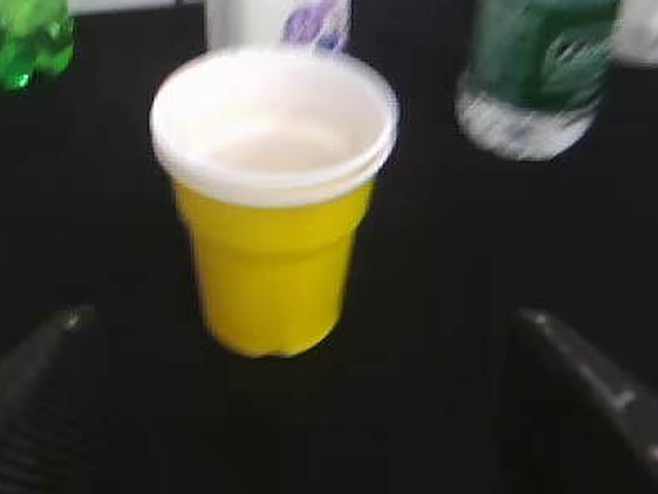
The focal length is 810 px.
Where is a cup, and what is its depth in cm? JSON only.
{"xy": [274, 203], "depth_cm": 21.9}
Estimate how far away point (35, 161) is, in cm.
34.6
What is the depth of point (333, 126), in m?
0.259
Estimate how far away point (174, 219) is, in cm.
31.8
